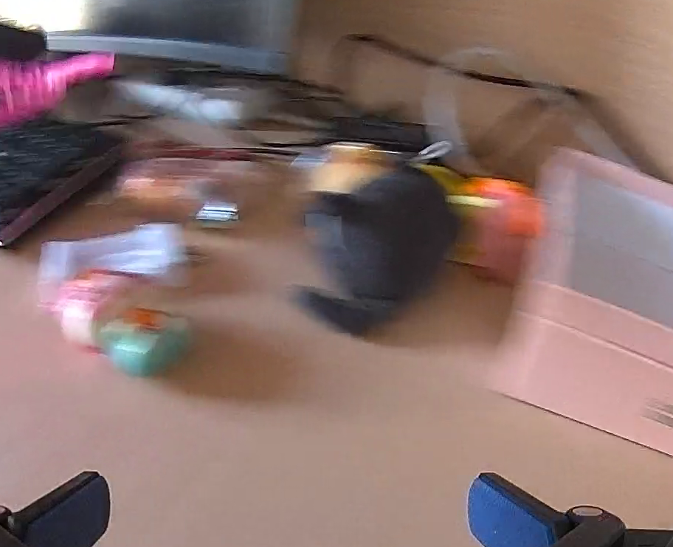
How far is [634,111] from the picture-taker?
1.283ft

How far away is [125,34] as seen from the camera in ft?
1.459

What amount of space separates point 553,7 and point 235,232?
0.312 meters

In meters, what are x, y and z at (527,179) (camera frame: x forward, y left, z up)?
(0.458, -0.165, 0.084)

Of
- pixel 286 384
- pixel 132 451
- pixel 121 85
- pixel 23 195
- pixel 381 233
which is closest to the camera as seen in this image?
pixel 132 451

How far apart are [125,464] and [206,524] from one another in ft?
0.146

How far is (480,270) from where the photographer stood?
340 mm

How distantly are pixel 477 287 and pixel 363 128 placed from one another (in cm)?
18.5

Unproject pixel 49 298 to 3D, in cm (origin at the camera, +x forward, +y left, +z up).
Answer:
(28.5, 16.2, -1.1)

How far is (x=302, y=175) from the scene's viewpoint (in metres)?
0.433

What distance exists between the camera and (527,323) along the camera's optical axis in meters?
0.241

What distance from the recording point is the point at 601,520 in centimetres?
8.2

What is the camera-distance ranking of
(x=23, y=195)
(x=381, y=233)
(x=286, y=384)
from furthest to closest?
(x=23, y=195) > (x=381, y=233) > (x=286, y=384)

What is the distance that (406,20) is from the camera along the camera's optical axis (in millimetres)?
463

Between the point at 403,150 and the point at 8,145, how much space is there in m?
0.319

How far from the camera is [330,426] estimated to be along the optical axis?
0.231 m

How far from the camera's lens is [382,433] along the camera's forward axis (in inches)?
9.07

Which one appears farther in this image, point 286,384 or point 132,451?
point 286,384

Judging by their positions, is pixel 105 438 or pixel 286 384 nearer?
pixel 105 438

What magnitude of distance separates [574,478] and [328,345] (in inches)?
5.31

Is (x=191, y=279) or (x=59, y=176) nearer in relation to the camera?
(x=191, y=279)

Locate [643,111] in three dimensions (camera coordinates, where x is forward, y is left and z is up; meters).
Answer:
(0.387, -0.248, 0.137)

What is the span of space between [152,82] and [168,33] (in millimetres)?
159
